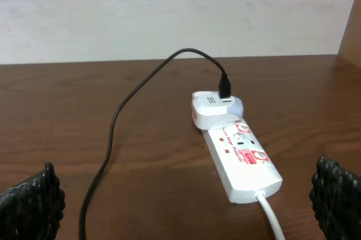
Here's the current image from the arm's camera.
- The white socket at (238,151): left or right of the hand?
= right
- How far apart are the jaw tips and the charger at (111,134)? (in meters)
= 0.290
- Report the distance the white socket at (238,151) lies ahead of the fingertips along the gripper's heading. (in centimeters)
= 18.8
